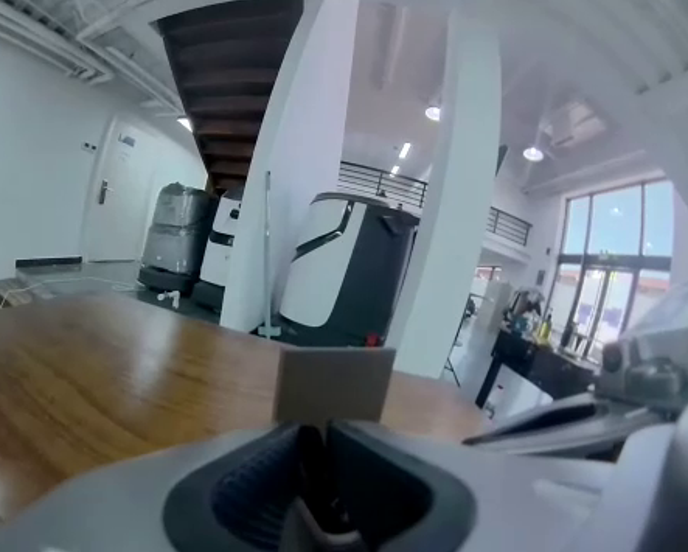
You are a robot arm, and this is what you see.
The estimated depth of the spot at pixel (129, 263) from the camera is 2.5 metres.
The estimated depth of the spot at pixel (401, 137) from the camera is 5.4 metres.
The estimated depth of the spot at pixel (174, 193) from the camera is 1.8 metres.
The estimated depth of the spot at pixel (247, 220) from the camera is 1.1 metres.
The estimated depth of the spot at pixel (179, 244) from the camera is 1.8 metres.
The estimated depth of the spot at pixel (184, 157) from the camera is 3.4 metres.
